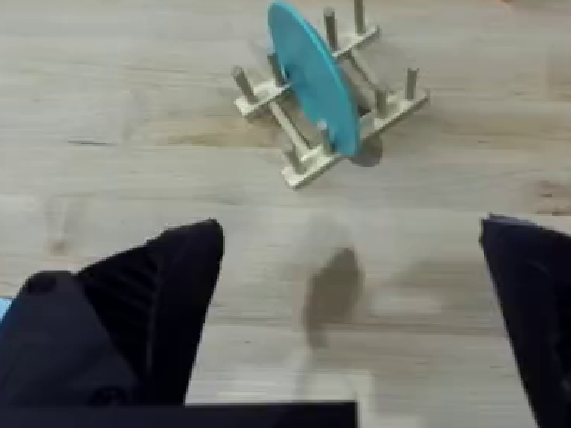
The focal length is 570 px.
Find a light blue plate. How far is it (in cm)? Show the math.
Location: (304, 56)
Endpoints: (278, 2), (351, 154)
Size in pixels = sqrt((351 - 278)^2 + (154 - 2)^2) = 169 px
Actual size ≈ 10.8 cm
Depth = focal length * actual size / size in pixels = 570 * 10.8 / 169 = 36.4 cm
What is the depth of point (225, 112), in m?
0.456
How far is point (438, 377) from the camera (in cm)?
41.0
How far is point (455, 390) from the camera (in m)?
0.408
